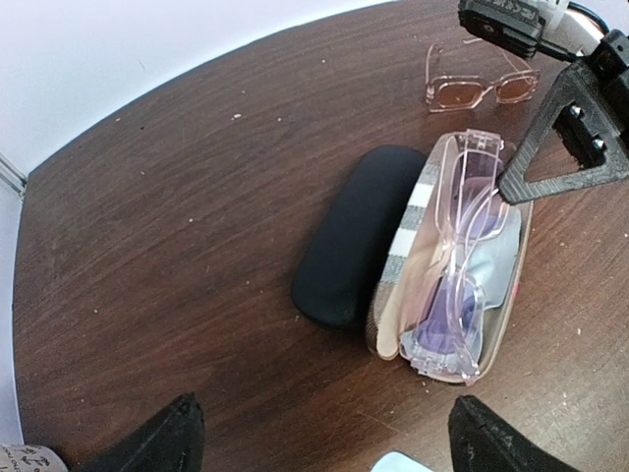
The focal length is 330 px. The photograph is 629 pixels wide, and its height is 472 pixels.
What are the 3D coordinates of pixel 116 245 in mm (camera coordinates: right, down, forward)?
(-211, 0, 293)

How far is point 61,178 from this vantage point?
36.8cm

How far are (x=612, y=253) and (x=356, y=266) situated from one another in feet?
0.789

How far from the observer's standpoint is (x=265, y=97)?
363mm

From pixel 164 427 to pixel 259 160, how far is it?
0.278 meters

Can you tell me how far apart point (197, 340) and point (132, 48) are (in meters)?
0.446

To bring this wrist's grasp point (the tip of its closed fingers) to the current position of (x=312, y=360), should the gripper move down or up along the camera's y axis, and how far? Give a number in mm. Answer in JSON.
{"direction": "down", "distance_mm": 27}

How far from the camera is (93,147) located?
385 mm

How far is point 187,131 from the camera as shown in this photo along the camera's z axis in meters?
0.357

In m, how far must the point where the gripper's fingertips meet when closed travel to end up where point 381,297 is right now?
0.087

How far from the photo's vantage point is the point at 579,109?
0.127 metres

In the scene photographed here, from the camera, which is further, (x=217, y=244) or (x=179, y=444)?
(x=217, y=244)

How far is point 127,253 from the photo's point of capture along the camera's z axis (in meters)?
0.286

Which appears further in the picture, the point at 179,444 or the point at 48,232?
the point at 48,232

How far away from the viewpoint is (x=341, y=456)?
7.39 inches

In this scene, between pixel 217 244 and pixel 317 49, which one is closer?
pixel 217 244

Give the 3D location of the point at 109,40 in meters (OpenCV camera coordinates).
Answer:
(-0.317, -0.304, 0.356)

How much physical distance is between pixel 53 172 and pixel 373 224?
0.482 meters

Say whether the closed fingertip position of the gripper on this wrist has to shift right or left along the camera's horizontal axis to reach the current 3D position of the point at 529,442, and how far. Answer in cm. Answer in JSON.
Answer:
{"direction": "right", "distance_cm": 4.8}

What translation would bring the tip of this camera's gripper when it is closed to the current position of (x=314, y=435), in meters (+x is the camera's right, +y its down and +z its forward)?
(-0.007, 0.074, 0.104)

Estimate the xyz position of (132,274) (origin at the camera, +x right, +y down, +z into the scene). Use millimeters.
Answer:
(-178, 27, 274)

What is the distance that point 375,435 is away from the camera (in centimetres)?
19.2

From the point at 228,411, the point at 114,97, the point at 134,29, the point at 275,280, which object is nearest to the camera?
the point at 228,411

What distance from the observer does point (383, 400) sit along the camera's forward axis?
202 millimetres

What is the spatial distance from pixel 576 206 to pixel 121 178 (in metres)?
0.488

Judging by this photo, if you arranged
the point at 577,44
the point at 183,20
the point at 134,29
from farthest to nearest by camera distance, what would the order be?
the point at 183,20
the point at 134,29
the point at 577,44

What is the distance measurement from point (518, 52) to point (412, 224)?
0.132 meters
